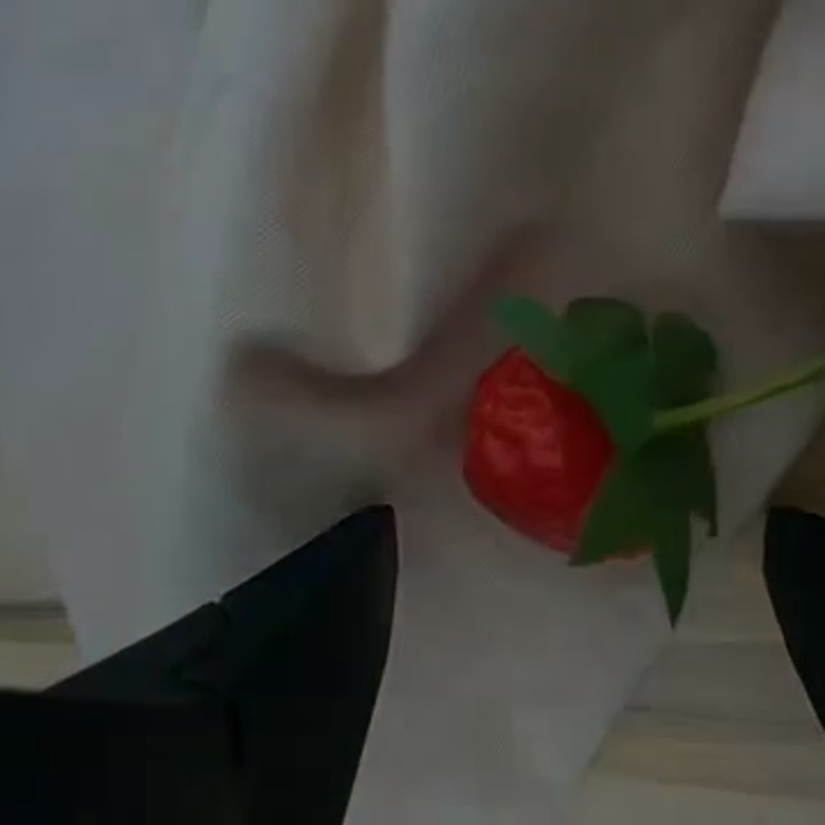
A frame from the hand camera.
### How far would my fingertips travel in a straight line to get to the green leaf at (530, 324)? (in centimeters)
3.9 cm.

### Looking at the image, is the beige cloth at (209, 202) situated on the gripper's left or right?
Left.

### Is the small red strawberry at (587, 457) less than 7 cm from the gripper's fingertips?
Yep.

